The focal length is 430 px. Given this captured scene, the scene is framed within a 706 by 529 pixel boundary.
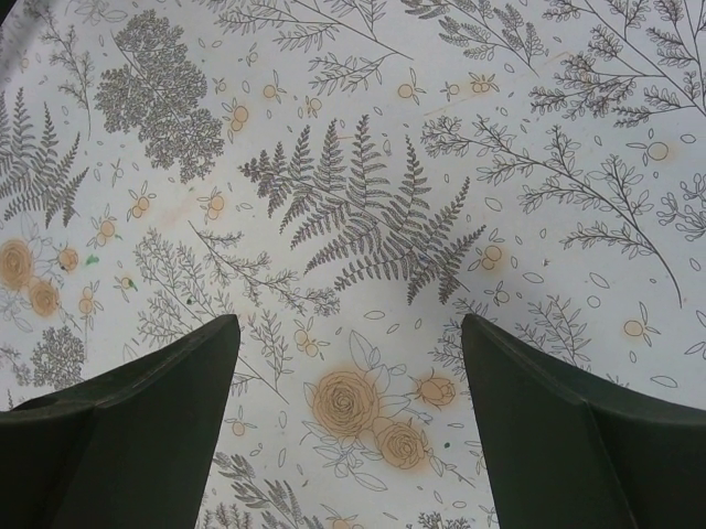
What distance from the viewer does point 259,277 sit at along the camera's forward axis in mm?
279

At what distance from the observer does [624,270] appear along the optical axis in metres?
0.219

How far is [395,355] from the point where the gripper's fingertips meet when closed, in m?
0.112

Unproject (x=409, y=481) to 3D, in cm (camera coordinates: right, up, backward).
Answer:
(3.3, -12.4, -25.2)

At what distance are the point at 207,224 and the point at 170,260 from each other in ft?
0.127

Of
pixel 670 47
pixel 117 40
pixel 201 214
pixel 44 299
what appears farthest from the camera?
pixel 44 299

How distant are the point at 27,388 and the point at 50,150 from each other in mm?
188

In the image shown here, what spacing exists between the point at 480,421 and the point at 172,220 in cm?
24.8

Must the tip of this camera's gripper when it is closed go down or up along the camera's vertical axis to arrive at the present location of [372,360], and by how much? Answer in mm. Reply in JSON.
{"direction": "down", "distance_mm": 35}

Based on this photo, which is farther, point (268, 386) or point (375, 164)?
point (268, 386)

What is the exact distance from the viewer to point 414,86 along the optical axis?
0.819ft

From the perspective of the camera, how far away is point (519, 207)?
0.233 metres

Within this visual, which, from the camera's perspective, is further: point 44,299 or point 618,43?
point 44,299

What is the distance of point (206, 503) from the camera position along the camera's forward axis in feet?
0.958

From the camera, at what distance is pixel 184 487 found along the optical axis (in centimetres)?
10.2

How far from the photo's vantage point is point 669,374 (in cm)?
21.3

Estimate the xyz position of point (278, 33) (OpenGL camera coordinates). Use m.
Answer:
(-0.048, 0.150, -0.274)

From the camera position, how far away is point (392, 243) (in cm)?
25.4

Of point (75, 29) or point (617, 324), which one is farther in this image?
point (75, 29)

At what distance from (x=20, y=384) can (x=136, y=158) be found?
8.12 inches

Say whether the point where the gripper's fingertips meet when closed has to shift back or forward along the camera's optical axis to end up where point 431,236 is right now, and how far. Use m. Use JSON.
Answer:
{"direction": "forward", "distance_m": 0.098}

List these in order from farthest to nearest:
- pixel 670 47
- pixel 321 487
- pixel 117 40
pixel 117 40 → pixel 321 487 → pixel 670 47

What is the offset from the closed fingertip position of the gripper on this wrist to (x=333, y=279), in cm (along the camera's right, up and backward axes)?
(-1.1, 1.3, -11.5)

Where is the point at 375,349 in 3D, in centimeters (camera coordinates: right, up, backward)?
(1.3, -4.8, -25.7)

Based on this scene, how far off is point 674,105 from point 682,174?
1.37 inches

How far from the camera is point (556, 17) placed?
22.7 centimetres

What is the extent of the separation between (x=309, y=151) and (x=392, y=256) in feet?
0.274
